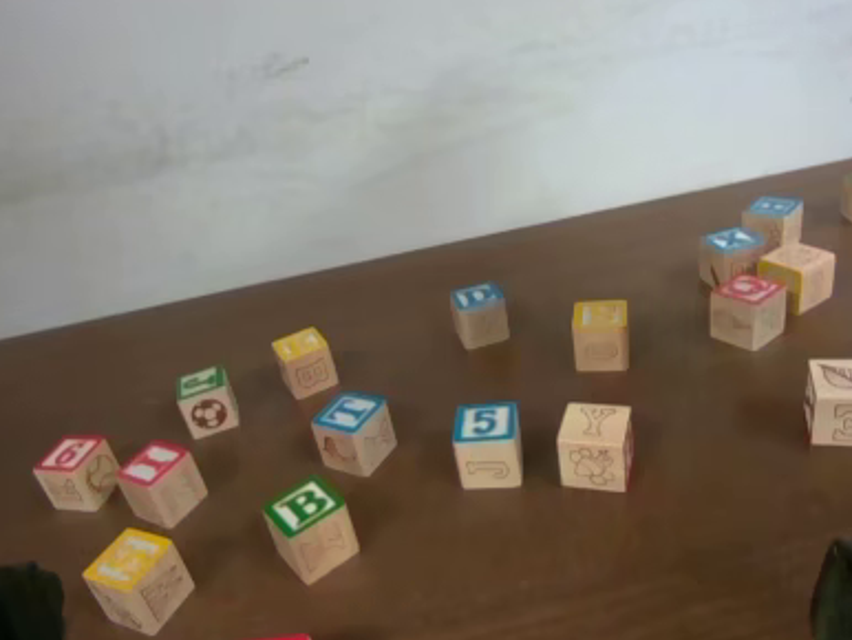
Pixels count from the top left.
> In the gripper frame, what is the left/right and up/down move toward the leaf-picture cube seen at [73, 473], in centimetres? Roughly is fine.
18 to the left and 16 down
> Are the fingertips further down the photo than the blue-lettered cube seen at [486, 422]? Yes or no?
Yes
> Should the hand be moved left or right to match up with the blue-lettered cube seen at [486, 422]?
right
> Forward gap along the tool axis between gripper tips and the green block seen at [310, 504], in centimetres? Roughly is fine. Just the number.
19
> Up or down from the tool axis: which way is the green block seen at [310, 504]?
down
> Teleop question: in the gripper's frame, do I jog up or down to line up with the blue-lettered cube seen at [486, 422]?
down
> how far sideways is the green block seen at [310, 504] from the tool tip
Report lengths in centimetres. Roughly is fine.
5 to the left
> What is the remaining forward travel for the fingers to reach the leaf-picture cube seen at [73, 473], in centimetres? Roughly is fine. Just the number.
24
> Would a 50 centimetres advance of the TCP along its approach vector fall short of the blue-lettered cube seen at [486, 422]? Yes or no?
No
